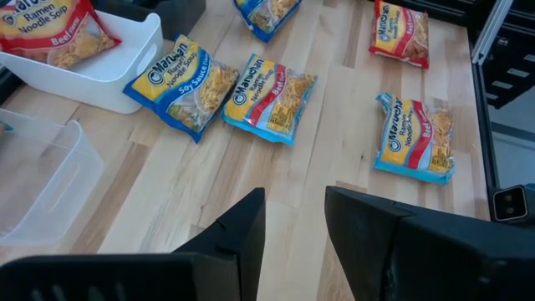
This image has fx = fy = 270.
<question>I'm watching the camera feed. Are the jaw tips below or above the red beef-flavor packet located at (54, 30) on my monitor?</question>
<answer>below</answer>
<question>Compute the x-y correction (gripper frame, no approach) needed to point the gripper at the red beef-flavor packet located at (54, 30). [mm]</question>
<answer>309 mm to the left, 89 mm up</answer>
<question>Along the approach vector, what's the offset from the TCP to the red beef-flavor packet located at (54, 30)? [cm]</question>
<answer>30.8 cm</answer>
